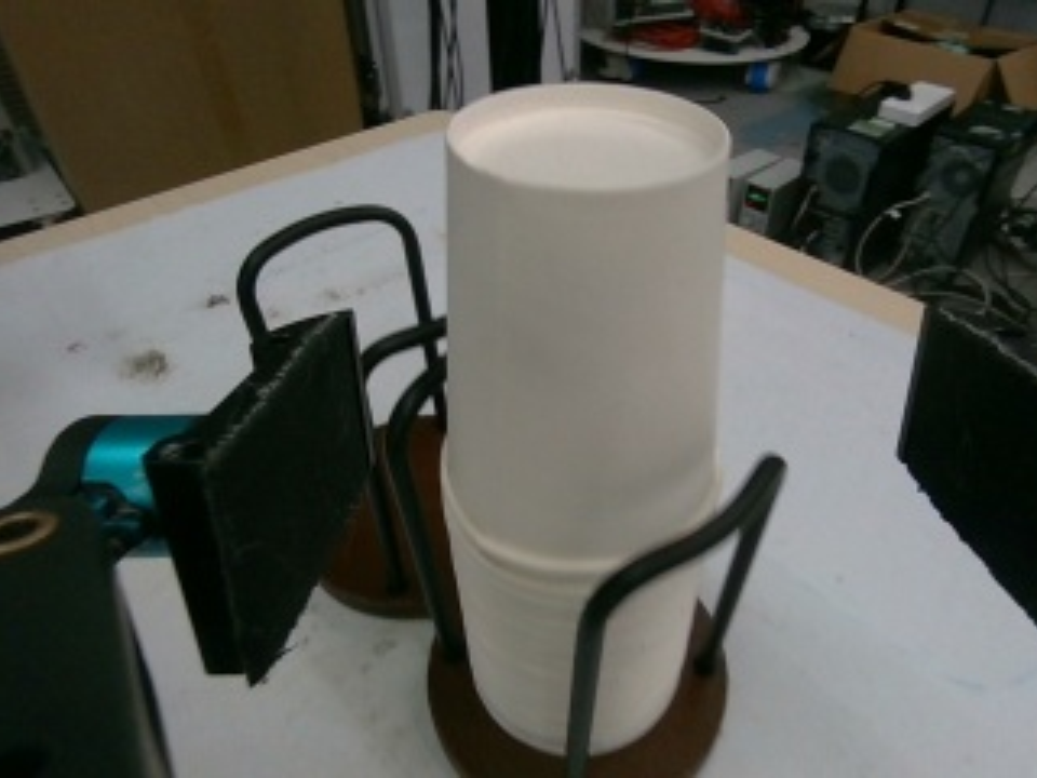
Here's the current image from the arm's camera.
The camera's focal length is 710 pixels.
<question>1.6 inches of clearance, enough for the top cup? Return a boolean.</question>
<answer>false</answer>
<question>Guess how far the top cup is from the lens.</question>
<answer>about 4.9 inches</answer>
